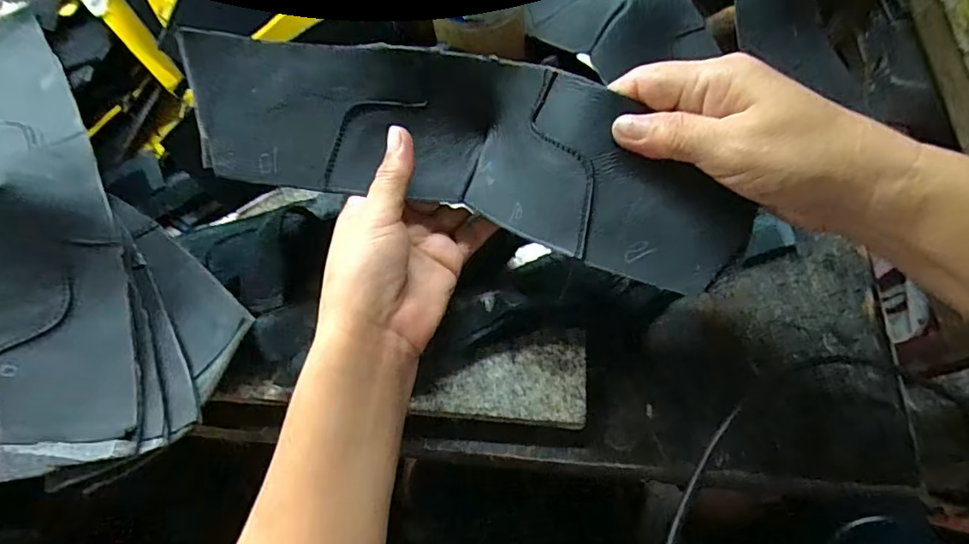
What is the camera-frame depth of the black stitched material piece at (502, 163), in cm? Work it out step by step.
Edges: (184, 72), (755, 216)
Actual size parallel to the image plane ≈ 32.1 cm
Apparent size = sqrt((755 - 184)^2 + (216 - 72)^2) = 589 px
Focal length ≈ 520 px
Depth = focal length * actual size / apparent size = 520 * 32.1 / 589 = 28.3 cm
